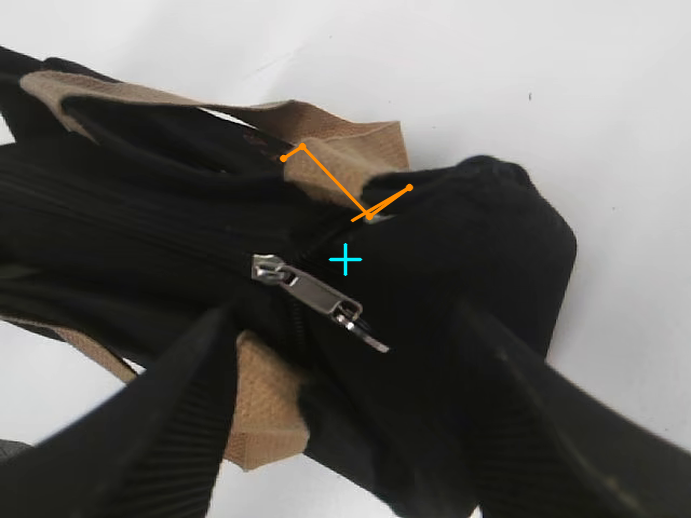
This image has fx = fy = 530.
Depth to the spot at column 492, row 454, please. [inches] approx. 3.7 in
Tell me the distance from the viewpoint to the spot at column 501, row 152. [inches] approx. 12.9 in
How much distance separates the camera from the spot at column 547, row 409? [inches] approx. 3.1 in
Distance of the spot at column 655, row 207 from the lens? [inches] approx. 11.4 in
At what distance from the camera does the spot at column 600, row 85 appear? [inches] approx. 12.4 in
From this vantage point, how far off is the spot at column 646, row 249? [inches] approx. 11.3 in
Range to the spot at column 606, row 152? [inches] approx. 12.0 in
